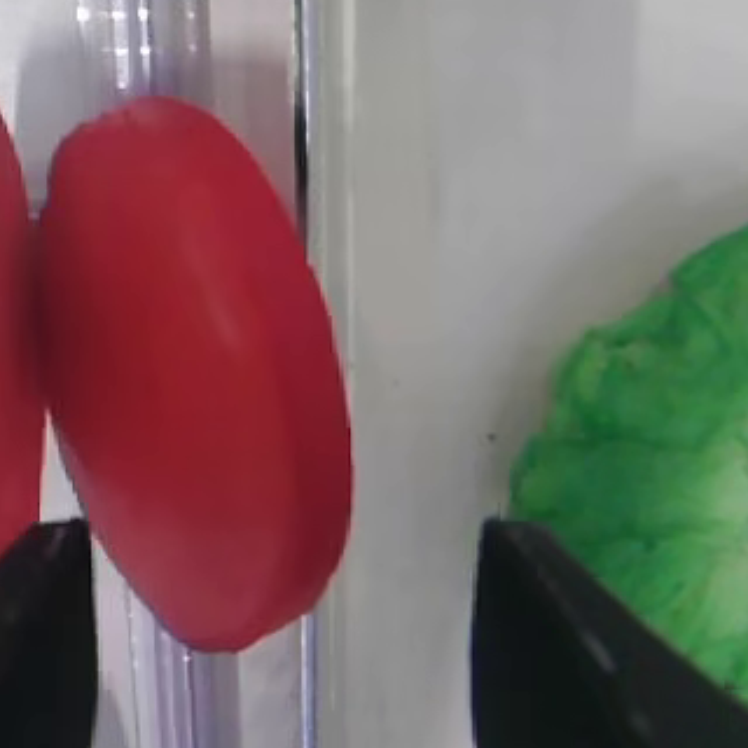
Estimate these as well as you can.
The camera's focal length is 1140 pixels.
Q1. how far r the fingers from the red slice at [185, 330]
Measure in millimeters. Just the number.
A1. 33

